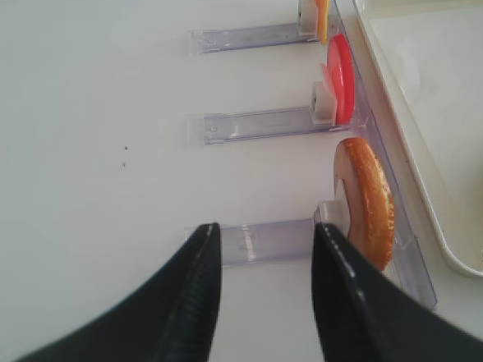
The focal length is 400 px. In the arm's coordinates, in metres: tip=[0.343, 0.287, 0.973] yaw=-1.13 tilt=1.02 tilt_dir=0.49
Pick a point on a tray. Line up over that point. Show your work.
Tray: pixel (446, 42)
Spot straight below the gripper: (289, 359)
Gap right in the picture ≈ 0.196 m
Gap up in the picture ≈ 0.322 m
Picture right, in the arm's axes = (cos(yaw), sin(yaw)) = (cos(-1.13), sin(-1.13)) = (0.427, -0.904)
Picture up, in the arm's axes = (-sin(yaw), cos(yaw)) = (0.904, 0.427)
Move = gap right * picture right + gap up * picture up = 0.196 * (0.427, -0.904) + 0.322 * (0.904, 0.427) = (0.375, -0.040) m
New position = tip + move = (0.343, 0.287) + (0.375, -0.040) = (0.718, 0.247) m
Length of the move = sqrt(0.375^2 + (-0.040)^2) = 0.377 m
Lined up to begin with (within 0.02 m)? 0.377 >= 0.02, so no
